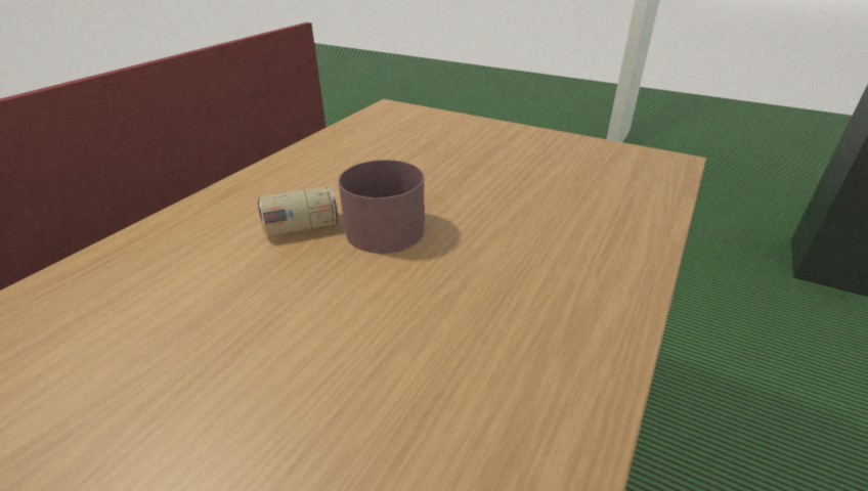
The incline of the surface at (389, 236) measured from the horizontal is 89 deg.
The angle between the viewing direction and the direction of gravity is 55 deg.
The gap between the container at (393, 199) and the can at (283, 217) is 11 millimeters.
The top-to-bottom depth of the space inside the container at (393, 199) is 97 millimeters.
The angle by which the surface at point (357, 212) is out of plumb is 0 deg.
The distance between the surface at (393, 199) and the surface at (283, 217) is 194 millimeters.
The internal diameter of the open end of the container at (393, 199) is 130 millimeters.
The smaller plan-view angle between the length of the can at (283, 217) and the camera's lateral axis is 19 deg.
